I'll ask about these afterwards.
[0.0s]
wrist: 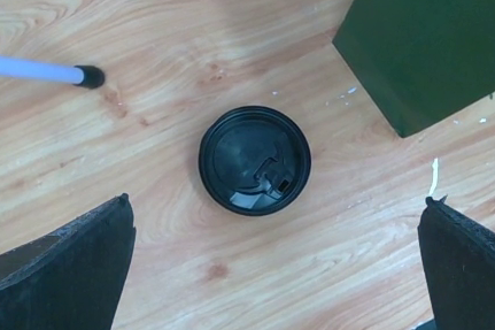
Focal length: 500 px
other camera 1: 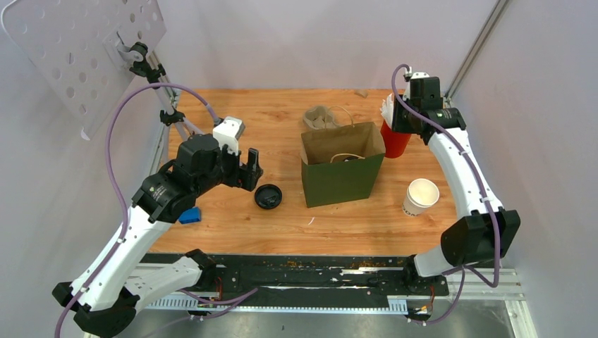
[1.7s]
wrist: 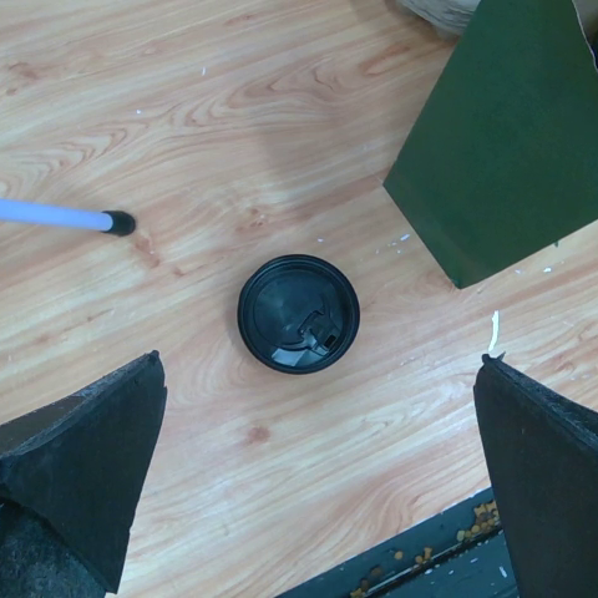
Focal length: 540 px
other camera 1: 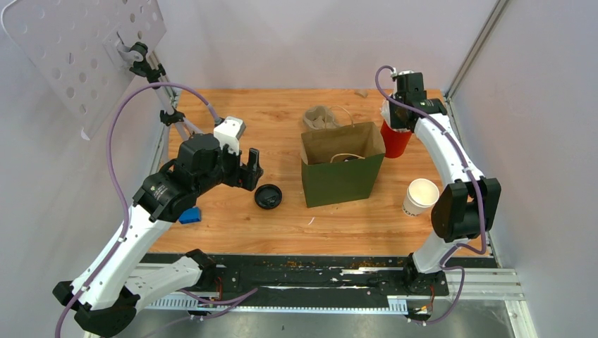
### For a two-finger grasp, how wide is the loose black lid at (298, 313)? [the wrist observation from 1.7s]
9.2 cm.

